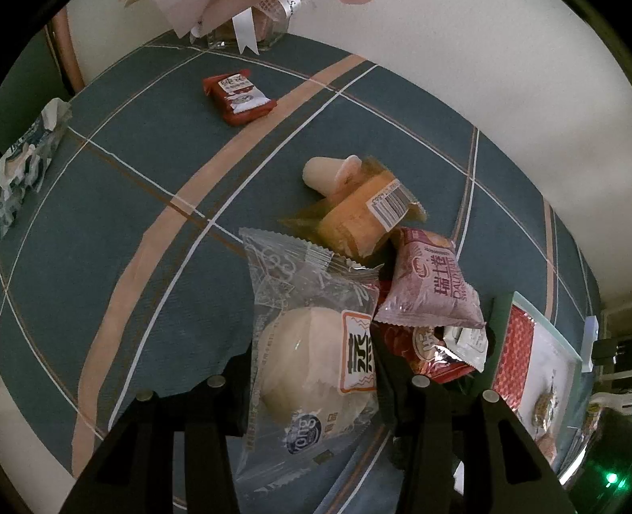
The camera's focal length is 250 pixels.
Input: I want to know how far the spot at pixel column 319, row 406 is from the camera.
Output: 0.072m
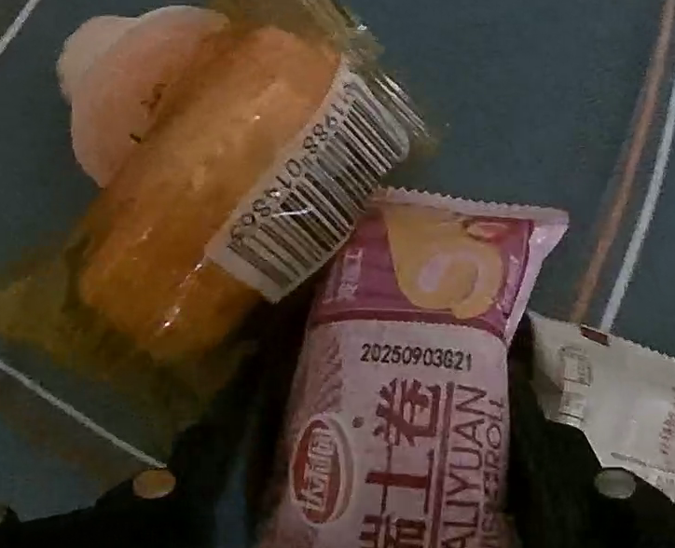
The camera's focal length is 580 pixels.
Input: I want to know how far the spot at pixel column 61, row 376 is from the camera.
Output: 0.133m
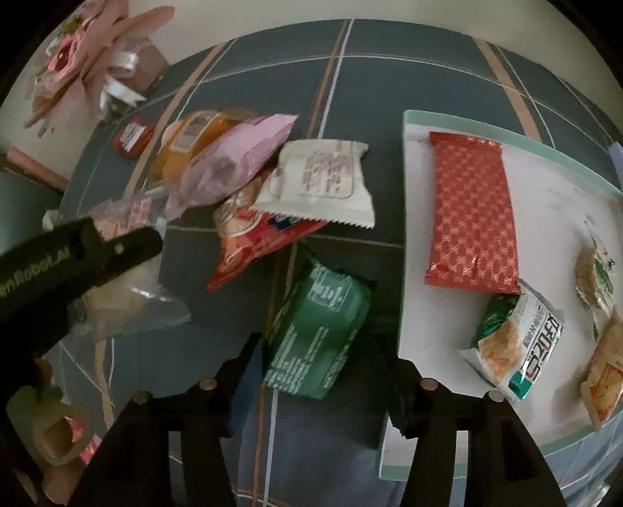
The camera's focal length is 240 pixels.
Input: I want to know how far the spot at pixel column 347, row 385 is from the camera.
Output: 0.133m
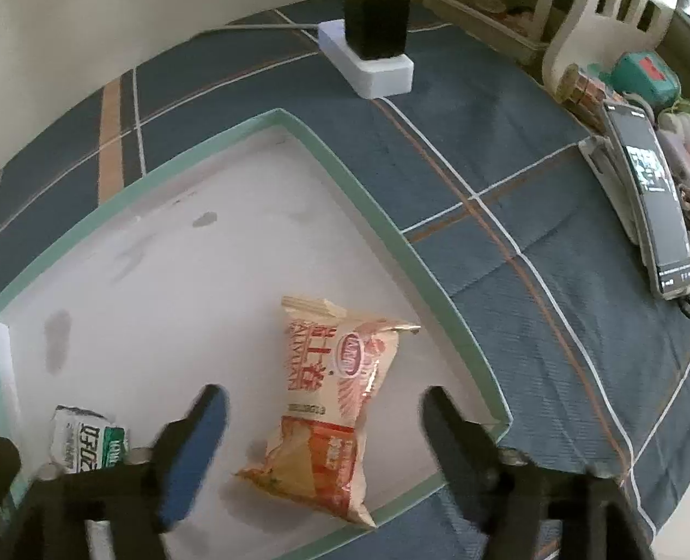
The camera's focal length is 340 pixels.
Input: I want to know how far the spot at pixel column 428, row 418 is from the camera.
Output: 0.099m
